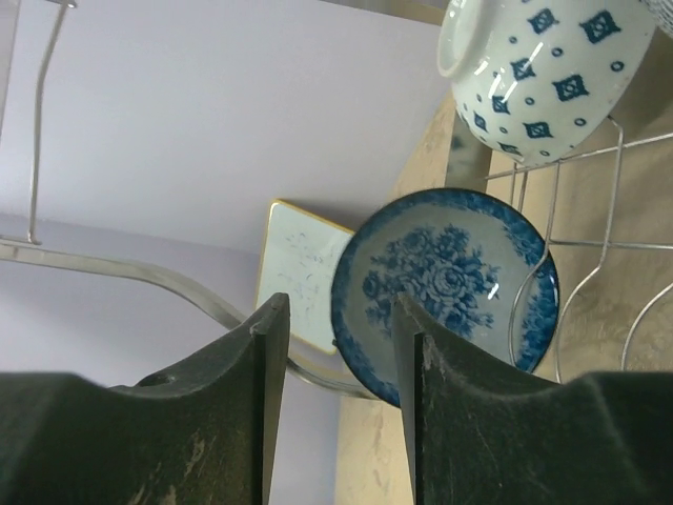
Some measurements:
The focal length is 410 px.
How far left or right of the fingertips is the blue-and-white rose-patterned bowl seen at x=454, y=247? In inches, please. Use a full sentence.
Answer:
The left/right displacement of the blue-and-white rose-patterned bowl seen at x=454, y=247 relative to the tool tip is 2.5 in right.
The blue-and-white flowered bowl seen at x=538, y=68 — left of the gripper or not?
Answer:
No.
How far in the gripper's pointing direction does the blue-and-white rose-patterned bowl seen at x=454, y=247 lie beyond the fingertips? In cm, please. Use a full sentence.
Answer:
The approach-axis offset between the TCP and the blue-and-white rose-patterned bowl seen at x=454, y=247 is 6.7 cm.
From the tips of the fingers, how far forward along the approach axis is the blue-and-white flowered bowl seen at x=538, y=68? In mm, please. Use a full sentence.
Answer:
For the fingertips to be even with the blue-and-white flowered bowl seen at x=538, y=68, the arm must advance 92 mm.
